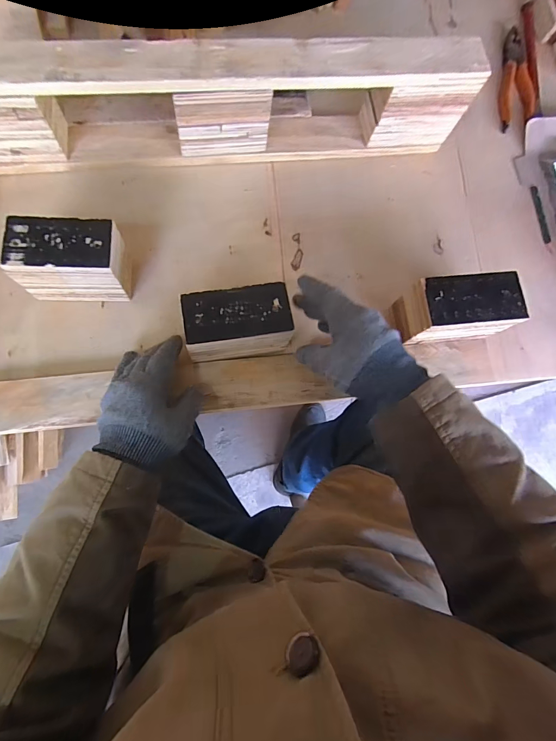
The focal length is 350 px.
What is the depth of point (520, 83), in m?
0.558
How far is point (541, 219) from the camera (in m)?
0.525
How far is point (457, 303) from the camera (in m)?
0.417
